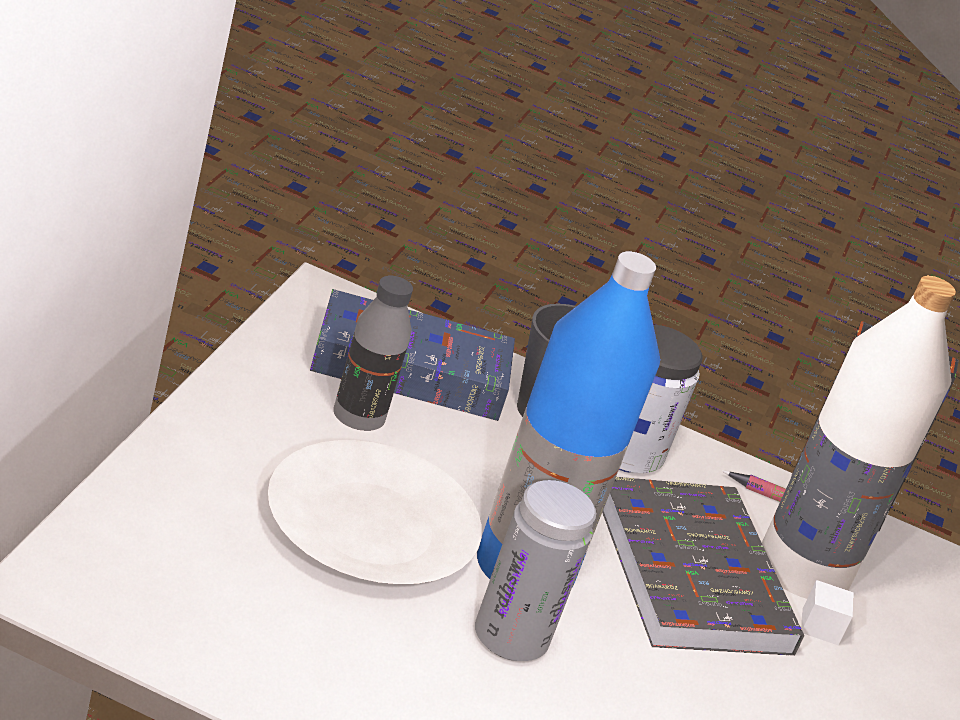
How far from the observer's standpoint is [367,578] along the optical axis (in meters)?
1.50

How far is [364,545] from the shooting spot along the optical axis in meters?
1.55

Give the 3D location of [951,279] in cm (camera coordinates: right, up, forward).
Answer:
(111.2, 19.0, 441.1)

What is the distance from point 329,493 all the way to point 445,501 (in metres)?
0.10

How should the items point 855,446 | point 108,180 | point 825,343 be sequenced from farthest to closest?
point 825,343, point 108,180, point 855,446

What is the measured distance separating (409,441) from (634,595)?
0.831ft

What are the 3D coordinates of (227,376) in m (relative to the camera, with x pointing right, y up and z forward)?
(-0.230, -0.015, 1.705)

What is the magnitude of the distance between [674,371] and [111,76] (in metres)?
0.56

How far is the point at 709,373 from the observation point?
377.7 cm

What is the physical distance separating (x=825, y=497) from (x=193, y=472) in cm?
54.0

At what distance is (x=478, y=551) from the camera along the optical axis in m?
1.59

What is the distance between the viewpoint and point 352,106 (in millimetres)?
4324

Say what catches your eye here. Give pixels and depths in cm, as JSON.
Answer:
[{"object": "box", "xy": [430, 358], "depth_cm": 174.7}, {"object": "bottle", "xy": [583, 399], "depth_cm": 145.0}]

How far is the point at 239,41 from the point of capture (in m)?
4.45

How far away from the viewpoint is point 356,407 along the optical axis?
66.08 inches

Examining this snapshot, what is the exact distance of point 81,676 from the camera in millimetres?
1386

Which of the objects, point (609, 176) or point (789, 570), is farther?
point (609, 176)
